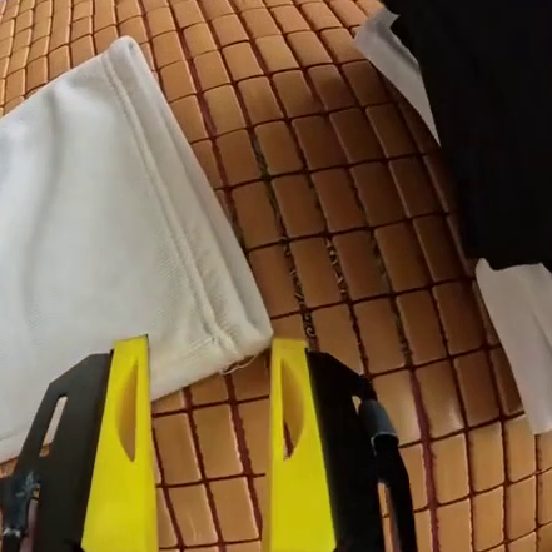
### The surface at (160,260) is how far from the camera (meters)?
About 0.172 m.

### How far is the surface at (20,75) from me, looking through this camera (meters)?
About 0.232 m.

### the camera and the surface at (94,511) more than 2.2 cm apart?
Yep.

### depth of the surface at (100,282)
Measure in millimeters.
About 170 mm.

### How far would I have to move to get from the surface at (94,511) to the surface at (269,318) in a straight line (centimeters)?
About 12.9 cm.

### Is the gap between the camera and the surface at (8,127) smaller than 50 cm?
Yep.

